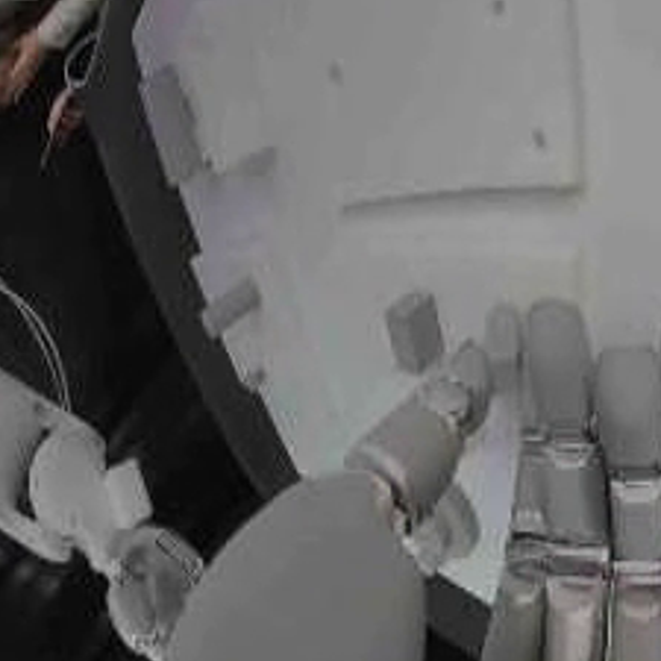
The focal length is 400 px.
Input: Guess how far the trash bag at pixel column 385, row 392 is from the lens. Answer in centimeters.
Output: Not in this picture
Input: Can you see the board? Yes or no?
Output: Yes
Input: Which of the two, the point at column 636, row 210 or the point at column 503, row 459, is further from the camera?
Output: point at column 503, row 459
